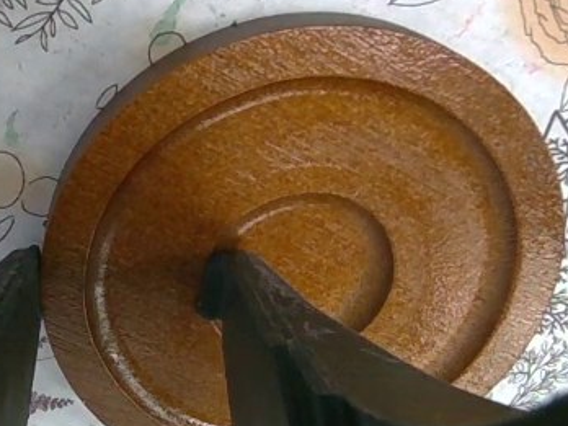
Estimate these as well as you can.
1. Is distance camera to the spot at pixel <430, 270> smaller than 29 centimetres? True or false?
True.
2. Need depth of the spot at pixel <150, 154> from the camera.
13.1 centimetres.
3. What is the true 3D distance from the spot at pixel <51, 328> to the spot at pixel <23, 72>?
5.3 centimetres.
